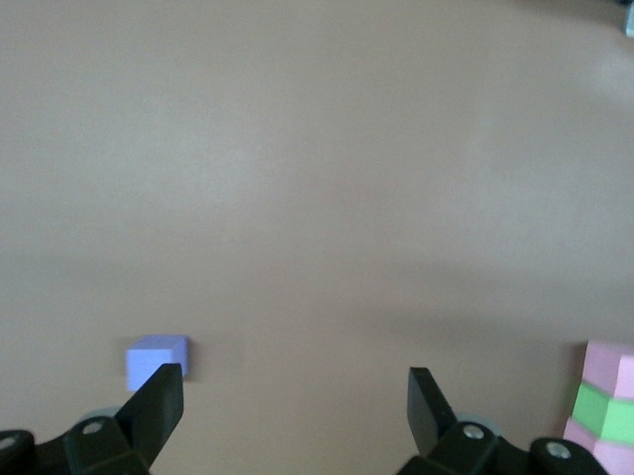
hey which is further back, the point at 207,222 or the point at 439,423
the point at 207,222
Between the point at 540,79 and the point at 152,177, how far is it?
about 578 millimetres
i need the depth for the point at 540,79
about 546 millimetres
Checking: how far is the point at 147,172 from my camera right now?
about 557 millimetres
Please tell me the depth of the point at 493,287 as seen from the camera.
about 572 millimetres
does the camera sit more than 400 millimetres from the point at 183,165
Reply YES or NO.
YES
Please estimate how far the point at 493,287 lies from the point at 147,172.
about 539 millimetres
